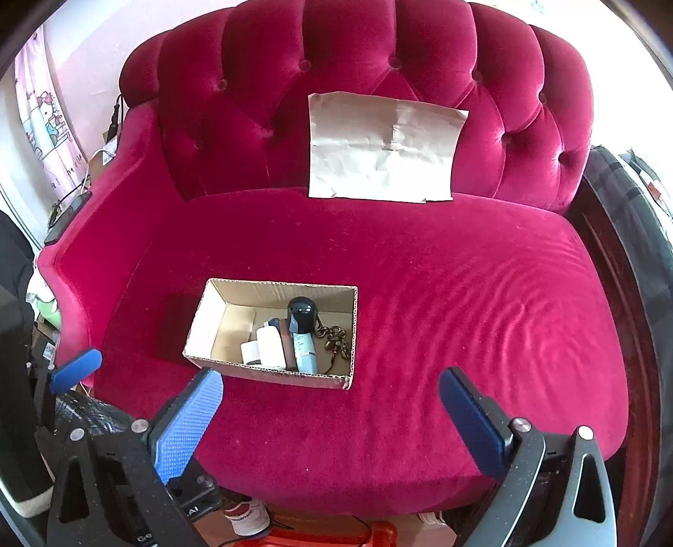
Find the distance between the sofa @ (466, 296) and the camera. In cm, please. 38.4cm
